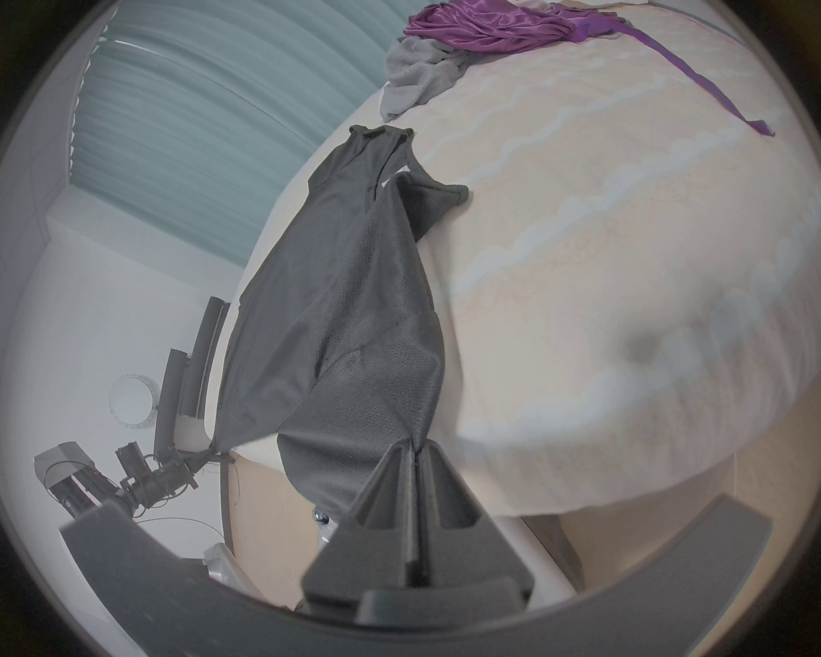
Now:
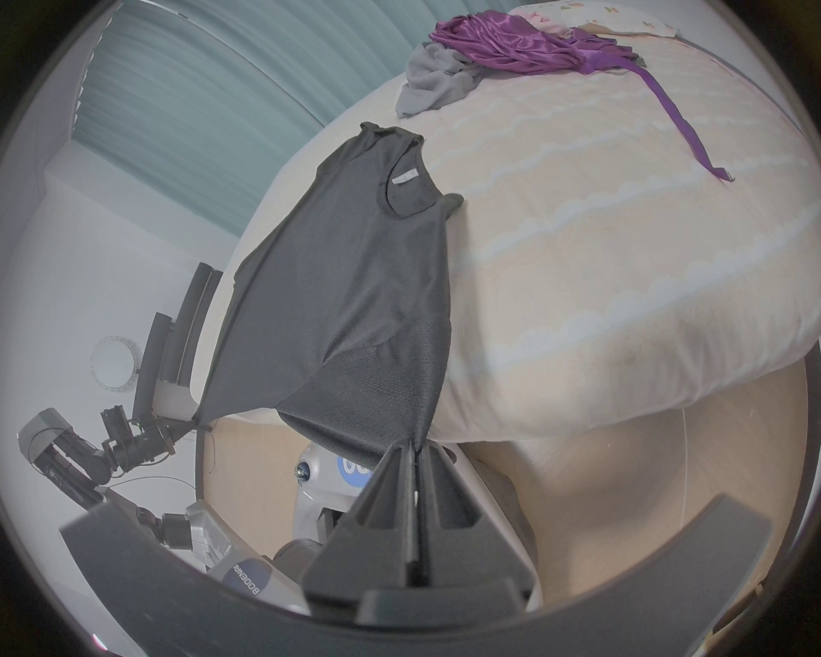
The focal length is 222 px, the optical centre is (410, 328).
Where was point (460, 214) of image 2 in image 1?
[467, 209]
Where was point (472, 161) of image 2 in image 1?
[474, 142]
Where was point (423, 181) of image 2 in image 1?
[417, 177]
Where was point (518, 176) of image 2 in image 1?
[538, 147]
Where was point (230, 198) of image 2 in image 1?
[233, 231]
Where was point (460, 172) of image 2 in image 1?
[461, 156]
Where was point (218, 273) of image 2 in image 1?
[227, 305]
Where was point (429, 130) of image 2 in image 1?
[418, 122]
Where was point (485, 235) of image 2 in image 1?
[512, 227]
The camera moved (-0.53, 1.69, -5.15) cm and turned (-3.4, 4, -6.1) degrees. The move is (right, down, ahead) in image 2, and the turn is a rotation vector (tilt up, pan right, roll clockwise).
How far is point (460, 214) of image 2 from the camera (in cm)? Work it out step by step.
Same point in image 1: (467, 209)
Lens distortion: too large to triangulate
Estimated depth ≈ 17.6 cm
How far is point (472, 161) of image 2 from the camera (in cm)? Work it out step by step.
Same point in image 1: (474, 142)
Lens distortion: too large to triangulate
Estimated depth ≈ 19.2 cm
